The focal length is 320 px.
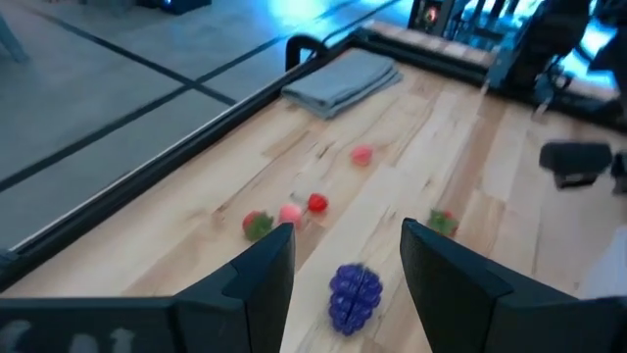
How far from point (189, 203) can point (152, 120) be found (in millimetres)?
1729

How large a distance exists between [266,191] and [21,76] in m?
2.689

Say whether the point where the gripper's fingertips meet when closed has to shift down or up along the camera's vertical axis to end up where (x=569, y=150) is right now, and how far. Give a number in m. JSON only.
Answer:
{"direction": "up", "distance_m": 0.044}

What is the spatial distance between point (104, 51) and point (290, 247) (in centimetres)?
304.9

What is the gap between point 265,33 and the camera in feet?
9.300

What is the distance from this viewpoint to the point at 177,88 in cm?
213.6

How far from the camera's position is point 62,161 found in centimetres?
160.4

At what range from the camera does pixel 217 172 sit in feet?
1.441

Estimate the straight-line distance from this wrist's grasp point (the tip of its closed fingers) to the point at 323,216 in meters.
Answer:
0.289

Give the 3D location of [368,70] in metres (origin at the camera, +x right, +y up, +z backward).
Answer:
(0.105, 0.220, -0.637)

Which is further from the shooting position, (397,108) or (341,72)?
(341,72)

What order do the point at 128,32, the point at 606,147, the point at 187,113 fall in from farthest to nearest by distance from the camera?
the point at 128,32 → the point at 187,113 → the point at 606,147

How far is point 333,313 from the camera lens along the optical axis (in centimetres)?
29.3

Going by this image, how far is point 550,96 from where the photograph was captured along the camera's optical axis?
595 millimetres

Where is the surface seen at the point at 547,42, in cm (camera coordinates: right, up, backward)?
(39.1, 23.3, -53.3)

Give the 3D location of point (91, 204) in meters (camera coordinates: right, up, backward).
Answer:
(-0.263, -0.029, -0.367)

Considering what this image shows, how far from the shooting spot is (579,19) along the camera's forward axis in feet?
1.605

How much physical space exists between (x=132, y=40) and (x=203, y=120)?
1372mm

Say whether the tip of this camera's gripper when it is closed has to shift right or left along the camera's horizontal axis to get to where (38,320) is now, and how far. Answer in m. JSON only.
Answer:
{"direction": "left", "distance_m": 0.042}

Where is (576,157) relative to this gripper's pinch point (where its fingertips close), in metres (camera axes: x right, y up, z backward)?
(0.210, 0.038, -0.156)

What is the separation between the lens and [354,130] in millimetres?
521

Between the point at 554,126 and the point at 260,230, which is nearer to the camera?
the point at 260,230

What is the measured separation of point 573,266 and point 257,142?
438 mm

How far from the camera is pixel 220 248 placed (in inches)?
14.05

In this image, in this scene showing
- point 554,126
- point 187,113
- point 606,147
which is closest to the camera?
point 606,147

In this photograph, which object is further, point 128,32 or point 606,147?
point 128,32

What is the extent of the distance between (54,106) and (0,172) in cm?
58.0
